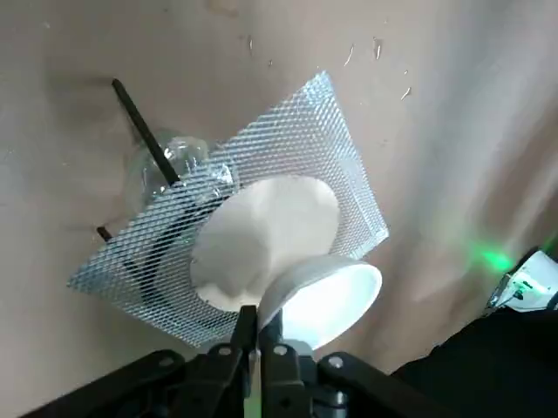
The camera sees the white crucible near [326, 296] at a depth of 16.3 centimeters.
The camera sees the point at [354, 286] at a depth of 16.0 centimeters.
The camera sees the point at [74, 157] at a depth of 22.2 centimeters.
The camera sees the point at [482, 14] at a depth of 35.7 centimeters.
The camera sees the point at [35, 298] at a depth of 25.7 centimeters.
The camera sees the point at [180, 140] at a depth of 24.9 centimeters.
